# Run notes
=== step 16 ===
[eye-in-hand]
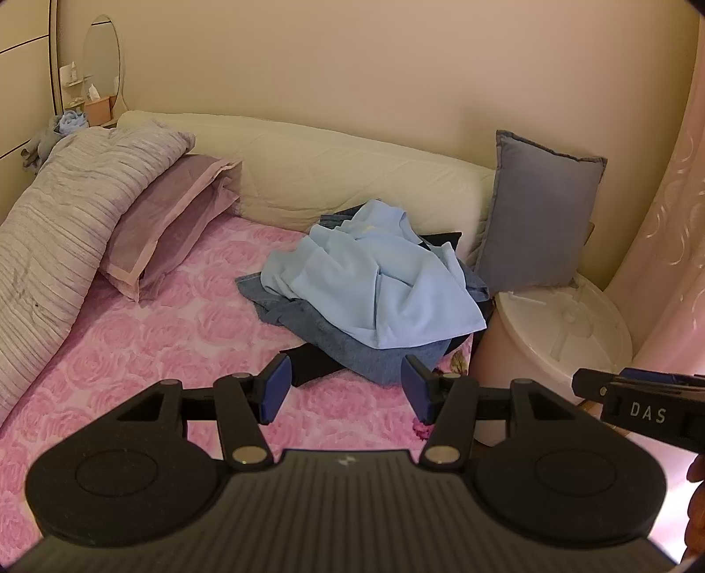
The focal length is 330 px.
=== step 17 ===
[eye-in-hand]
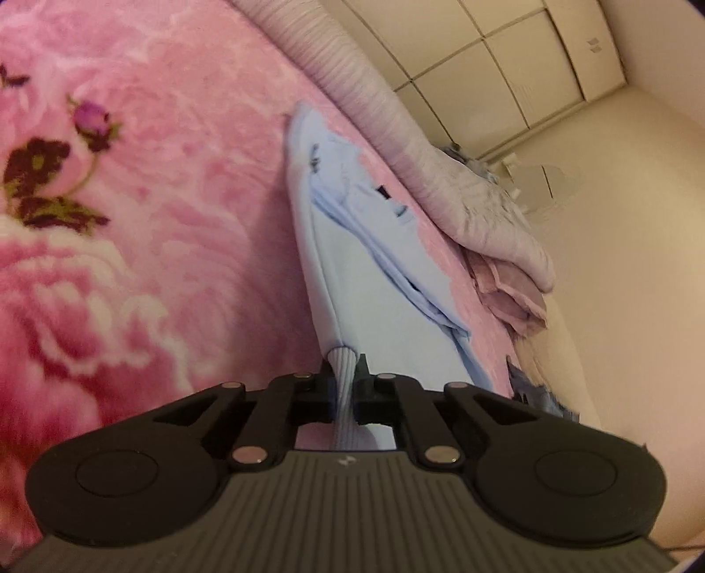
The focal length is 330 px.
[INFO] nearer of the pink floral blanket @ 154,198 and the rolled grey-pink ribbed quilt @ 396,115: the pink floral blanket
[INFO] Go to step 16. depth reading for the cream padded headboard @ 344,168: 32.9 in
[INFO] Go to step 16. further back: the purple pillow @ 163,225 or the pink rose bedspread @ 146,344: the purple pillow
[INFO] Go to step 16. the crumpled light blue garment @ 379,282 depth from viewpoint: 25.2 in
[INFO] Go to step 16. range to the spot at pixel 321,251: 27.7 in
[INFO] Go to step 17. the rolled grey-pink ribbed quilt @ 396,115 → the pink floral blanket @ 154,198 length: 30.1 in
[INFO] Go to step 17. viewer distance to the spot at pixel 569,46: 62.4 in
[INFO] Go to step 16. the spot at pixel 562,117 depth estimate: 27.4 in
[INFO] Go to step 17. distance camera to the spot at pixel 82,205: 4.6 in
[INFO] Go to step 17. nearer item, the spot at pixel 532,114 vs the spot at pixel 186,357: the spot at pixel 186,357
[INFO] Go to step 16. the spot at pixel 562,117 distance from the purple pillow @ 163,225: 44.2 in
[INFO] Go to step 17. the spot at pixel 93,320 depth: 4.1 in
